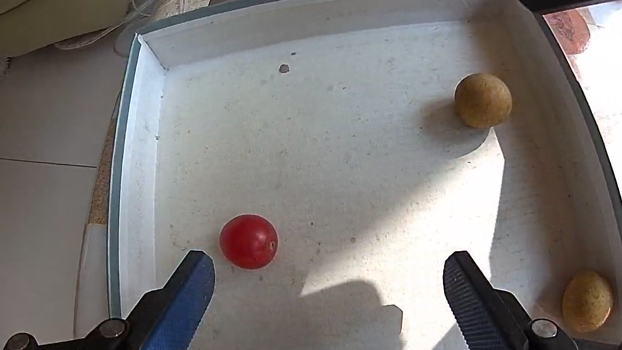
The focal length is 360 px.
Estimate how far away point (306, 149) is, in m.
0.168
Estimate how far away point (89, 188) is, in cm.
83.8
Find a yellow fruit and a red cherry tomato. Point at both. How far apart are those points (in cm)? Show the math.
Yellow fruit: at (481, 96), depth ≈ 14.4 cm
Red cherry tomato: at (248, 240), depth ≈ 13.5 cm
Gap in the image plane ≈ 11.4 cm
Depth gap = 14.4 - 13.5 = 0.9 cm
Distance = √(gap in the image plane² + depth gap²) = √(11.4² + 0.9²) = 11.4 cm
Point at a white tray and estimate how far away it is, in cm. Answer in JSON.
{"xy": [300, 107], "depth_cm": 17.7}
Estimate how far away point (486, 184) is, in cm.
15.2
